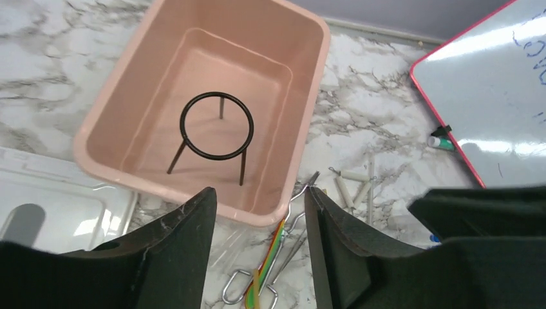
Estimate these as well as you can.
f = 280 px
the spot at pixel x=45, y=79 distance from viewpoint = 0.39 meters
the pink tub at x=308, y=116 or the spot at pixel x=218, y=296 in front = the pink tub at x=308, y=116
the spot at pixel x=70, y=205 distance from viewpoint = 0.35 meters
nearer of the spot at pixel x=158, y=107 and the spot at pixel x=325, y=144 = the spot at pixel x=158, y=107
the spot at pixel x=42, y=78 distance from viewpoint = 0.39 meters
the spot at pixel x=279, y=113 range from camera = 0.45 meters
line length the pink tub at x=308, y=116 to the spot at pixel x=70, y=205 = 0.32 meters
